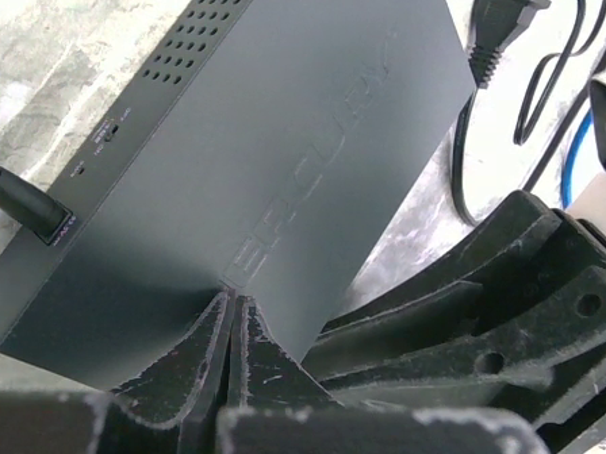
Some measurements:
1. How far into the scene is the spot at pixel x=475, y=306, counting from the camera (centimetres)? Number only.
20.3
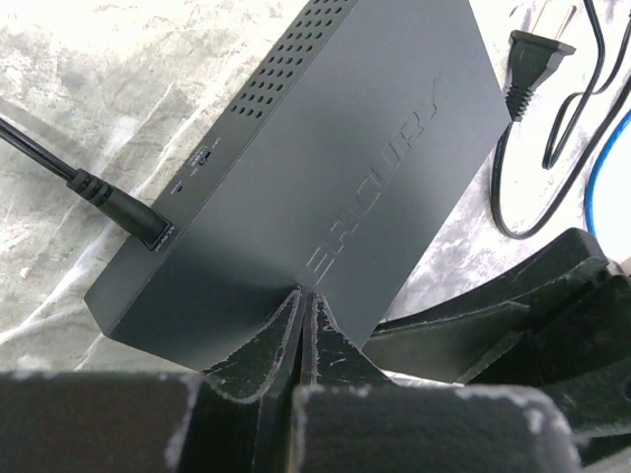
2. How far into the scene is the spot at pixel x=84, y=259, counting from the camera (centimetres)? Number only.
12.8
